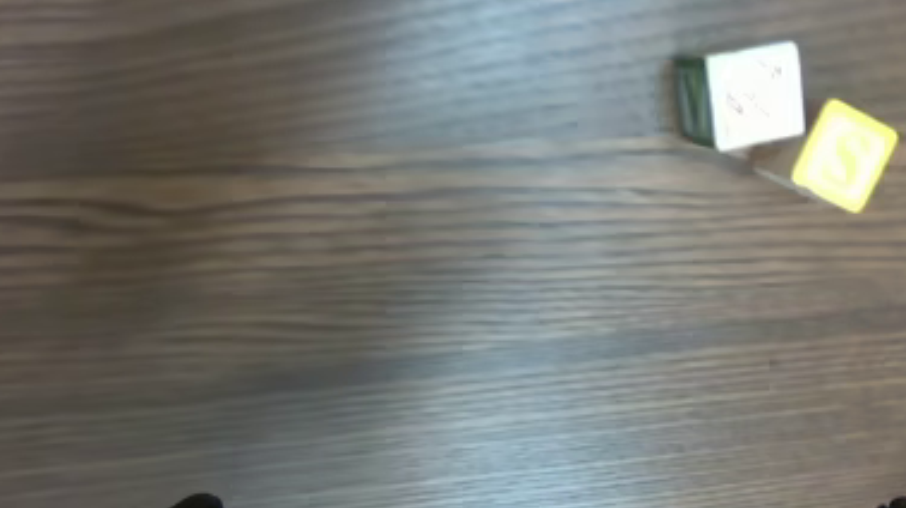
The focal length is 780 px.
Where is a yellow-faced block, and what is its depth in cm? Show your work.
Position in the image: (852, 144)
Endpoints: (824, 196), (865, 115)
Size in the image = √((865 - 824)² + (196 - 115)²) = 91 px
Actual size ≈ 3.0 cm
Distance = focal length × actual size / size in the image = 780 × 3.0 / 91 = 25.7 cm
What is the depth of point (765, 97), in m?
0.248
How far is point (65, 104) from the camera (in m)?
0.236
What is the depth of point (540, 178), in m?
0.270
